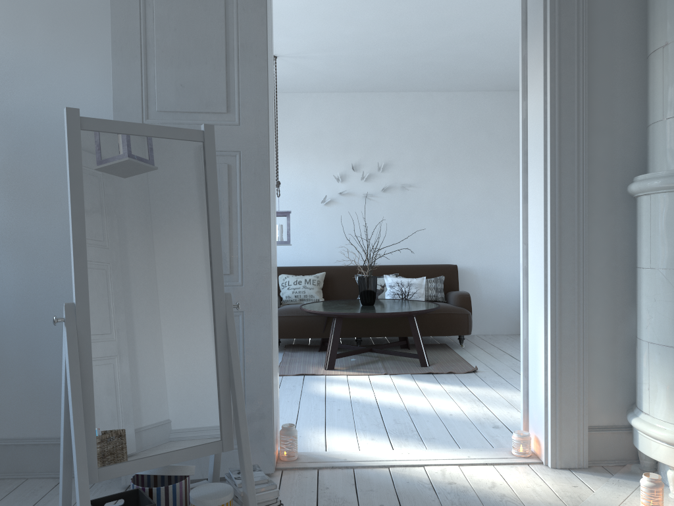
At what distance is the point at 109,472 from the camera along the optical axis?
1.77 m

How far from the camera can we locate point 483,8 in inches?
172

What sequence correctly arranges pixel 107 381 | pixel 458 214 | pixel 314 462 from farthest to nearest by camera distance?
pixel 458 214 > pixel 314 462 > pixel 107 381

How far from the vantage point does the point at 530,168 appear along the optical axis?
291cm

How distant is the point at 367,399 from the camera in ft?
13.2

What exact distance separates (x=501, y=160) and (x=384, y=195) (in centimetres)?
141

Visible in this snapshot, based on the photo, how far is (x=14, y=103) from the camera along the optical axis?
269 cm

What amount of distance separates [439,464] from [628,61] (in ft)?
6.90

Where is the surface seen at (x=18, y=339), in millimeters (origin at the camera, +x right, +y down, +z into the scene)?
(-1489, 354, 2725)

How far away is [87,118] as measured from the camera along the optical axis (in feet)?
5.97

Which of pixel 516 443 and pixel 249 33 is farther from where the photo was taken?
pixel 516 443

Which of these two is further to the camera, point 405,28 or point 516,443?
point 405,28

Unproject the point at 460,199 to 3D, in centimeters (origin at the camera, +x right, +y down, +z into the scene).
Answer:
(142, -74, 673)

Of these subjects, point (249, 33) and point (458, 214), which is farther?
point (458, 214)

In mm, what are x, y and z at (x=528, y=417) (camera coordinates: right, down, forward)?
(999, 802, 3049)

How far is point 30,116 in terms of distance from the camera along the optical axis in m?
2.70

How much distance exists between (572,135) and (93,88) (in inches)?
87.6

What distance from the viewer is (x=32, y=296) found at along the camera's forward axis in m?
2.72

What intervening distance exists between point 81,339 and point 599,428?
234cm

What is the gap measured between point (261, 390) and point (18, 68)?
1.85 m

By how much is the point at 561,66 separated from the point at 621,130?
1.38 feet

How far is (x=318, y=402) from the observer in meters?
3.96

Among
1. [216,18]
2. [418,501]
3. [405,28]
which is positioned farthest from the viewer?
[405,28]
